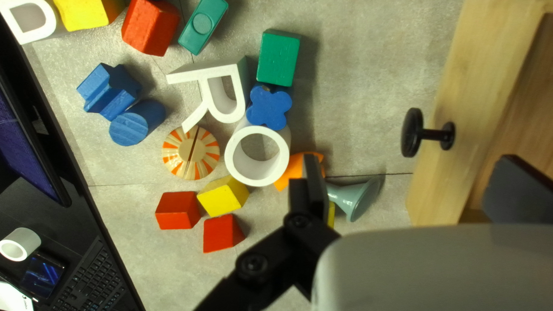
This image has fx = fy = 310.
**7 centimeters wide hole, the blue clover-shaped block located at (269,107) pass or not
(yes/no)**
yes

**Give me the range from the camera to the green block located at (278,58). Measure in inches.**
Approximately 10.1 inches.

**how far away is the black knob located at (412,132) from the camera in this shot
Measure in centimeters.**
The camera is 18.3 centimeters from the black knob located at (412,132).

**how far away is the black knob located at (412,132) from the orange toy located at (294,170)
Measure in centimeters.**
14.8 centimeters

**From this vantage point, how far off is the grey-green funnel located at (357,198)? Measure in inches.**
12.0 inches or so.

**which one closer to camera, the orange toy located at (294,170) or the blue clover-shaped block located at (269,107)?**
The blue clover-shaped block, I think.

